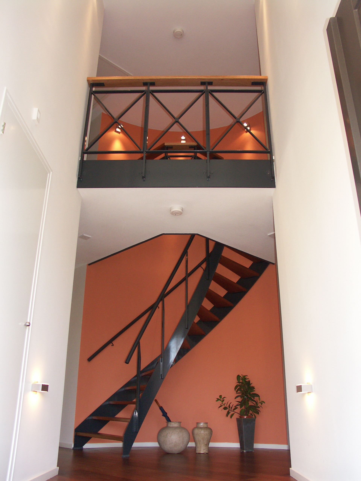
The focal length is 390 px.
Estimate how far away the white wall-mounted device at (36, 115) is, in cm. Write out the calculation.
Endpoints: (37, 107), (35, 124)
Actual size ≈ 11.6 cm
Apparent size = √((37 − 35)² + (124 − 107)²) = 17 px
Distance from the camera = focal length × actual size ÷ apparent size = 390 × 11.6 ÷ 17 = 266.1 cm
